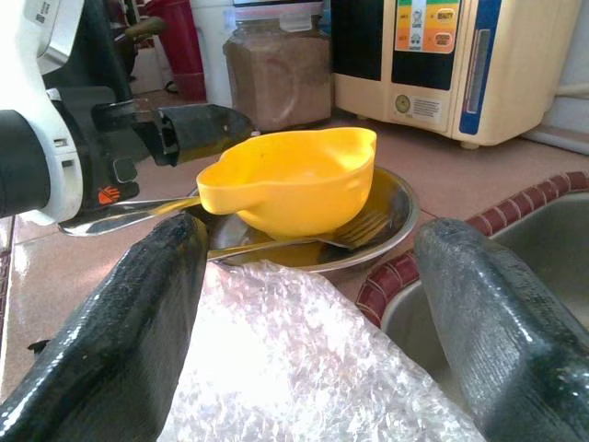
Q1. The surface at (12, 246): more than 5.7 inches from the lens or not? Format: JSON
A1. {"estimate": true}

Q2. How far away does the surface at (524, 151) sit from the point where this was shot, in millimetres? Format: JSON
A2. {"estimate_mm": 374}

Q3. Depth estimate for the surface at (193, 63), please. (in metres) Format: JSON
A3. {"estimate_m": 0.630}

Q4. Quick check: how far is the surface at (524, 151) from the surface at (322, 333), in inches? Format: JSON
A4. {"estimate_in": 13.5}

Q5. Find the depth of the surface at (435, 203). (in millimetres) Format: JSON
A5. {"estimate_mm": 299}

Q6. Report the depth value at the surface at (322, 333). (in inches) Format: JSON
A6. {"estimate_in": 5.6}

